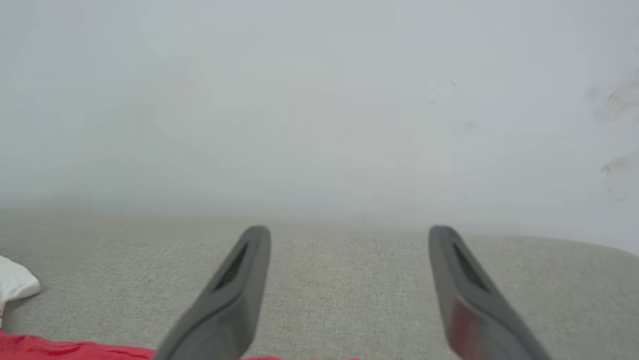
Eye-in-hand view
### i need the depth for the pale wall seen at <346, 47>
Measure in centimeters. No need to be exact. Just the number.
52

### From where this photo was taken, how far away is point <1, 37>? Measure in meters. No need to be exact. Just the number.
0.63

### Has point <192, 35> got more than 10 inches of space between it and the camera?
Yes

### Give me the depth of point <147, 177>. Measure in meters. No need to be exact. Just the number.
0.68

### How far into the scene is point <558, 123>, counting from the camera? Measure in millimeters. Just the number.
503

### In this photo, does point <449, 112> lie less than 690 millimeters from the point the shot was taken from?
Yes

